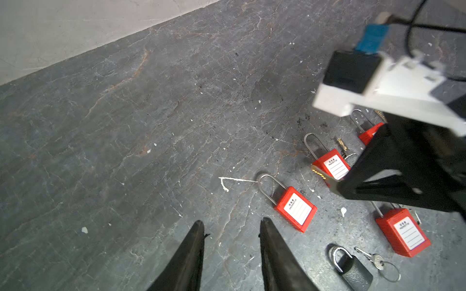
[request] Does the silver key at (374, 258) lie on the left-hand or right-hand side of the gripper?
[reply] right
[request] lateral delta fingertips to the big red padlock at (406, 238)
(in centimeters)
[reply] 23.4 to the right
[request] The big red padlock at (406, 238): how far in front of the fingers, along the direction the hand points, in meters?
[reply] 0.074
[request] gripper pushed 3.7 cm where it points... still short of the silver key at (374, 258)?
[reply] yep
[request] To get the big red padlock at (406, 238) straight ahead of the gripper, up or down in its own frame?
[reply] down
